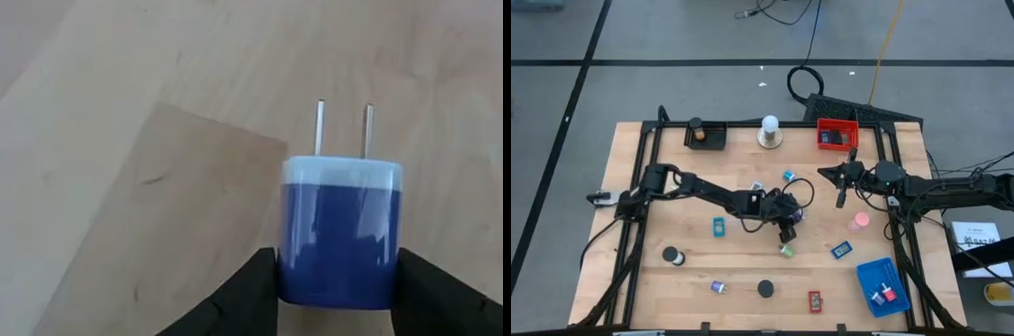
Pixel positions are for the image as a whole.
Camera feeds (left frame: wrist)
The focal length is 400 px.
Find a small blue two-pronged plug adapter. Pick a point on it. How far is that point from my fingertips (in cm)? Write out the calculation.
Where the fingertips would meet: pixel (330, 262), depth ≈ 11.0 cm
Small blue two-pronged plug adapter: pixel (340, 228), depth ≈ 9.4 cm
Ahead = object depth − fingertip depth = 9.4 − 11.0 = -1.6 cm
Right of the fingertips ≈ 0.1 cm
Down from the fingertips ≈ -1.1 cm
Distance = √(ahead² + right² + down²) = √((-1.6)² + 0.1² + (-1.1)²) = 1.9 cm
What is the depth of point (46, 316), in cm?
10.6
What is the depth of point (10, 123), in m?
0.13
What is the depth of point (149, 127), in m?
0.13
